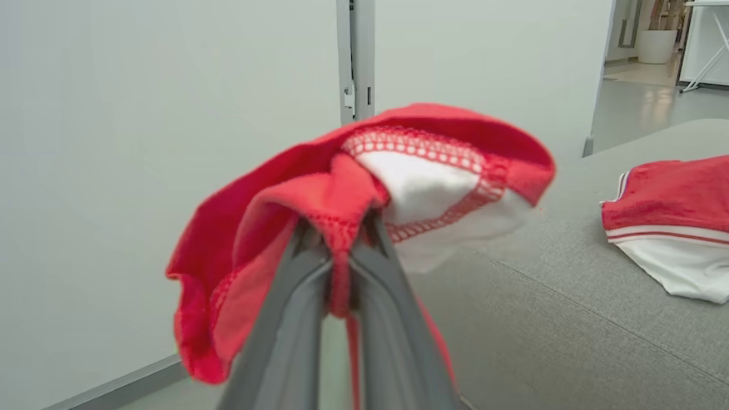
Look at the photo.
nearest pick (the surface at (x=626, y=367), the surface at (x=210, y=20)):
the surface at (x=626, y=367)
nearest pick (the surface at (x=694, y=61), the surface at (x=706, y=275)):
the surface at (x=706, y=275)
nearest pick (the surface at (x=172, y=181), the surface at (x=560, y=327)):
the surface at (x=560, y=327)
true distance the surface at (x=694, y=61) to the surface at (x=210, y=20):
379.5 cm
the surface at (x=172, y=181) ↔ the surface at (x=40, y=220) distance:
17.8 cm
depth to the surface at (x=40, y=220):
50.5 cm
the surface at (x=560, y=327) to the surface at (x=706, y=275) dist:
14.2 cm
